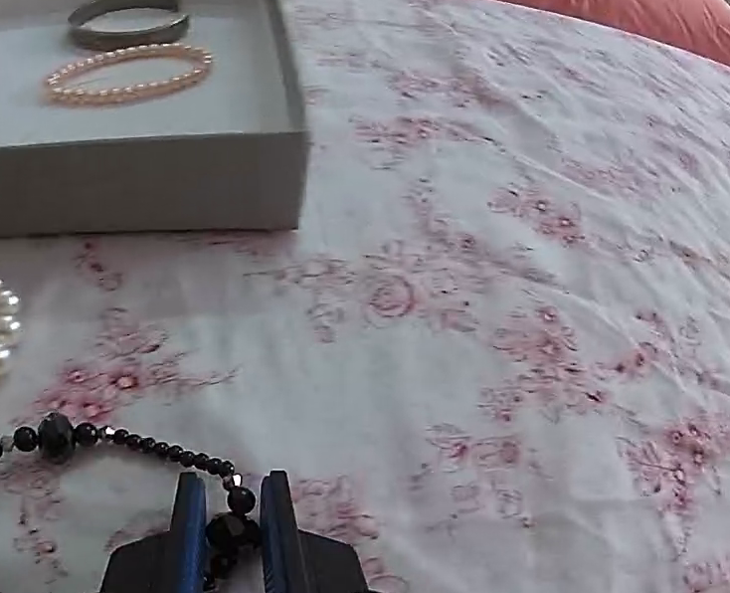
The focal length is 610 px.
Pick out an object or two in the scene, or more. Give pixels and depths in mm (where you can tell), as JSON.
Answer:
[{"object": "black bead bracelet", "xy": [67, 443]}, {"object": "flowery bed cover", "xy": [535, 391], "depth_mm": 160}]

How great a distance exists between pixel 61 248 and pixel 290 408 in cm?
8.6

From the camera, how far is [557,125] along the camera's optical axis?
0.889ft

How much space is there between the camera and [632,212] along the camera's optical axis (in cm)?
23.2

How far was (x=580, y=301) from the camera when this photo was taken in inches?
7.40

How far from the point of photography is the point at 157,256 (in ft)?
0.556

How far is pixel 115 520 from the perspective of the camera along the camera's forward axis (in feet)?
0.376

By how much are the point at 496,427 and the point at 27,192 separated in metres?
0.142

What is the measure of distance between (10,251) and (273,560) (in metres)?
0.131

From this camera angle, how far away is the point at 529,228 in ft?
0.690

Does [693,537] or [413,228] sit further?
[413,228]

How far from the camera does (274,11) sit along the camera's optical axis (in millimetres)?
244

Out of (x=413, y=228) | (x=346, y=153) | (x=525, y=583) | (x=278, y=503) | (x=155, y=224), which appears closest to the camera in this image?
(x=278, y=503)

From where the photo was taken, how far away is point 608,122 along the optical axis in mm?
287

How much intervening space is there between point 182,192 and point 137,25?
0.554 feet

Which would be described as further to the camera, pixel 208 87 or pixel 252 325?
pixel 208 87

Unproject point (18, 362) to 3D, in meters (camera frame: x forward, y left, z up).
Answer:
(0.136, 0.086, -0.016)

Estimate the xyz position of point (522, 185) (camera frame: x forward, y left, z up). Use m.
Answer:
(0.228, -0.061, 0.042)
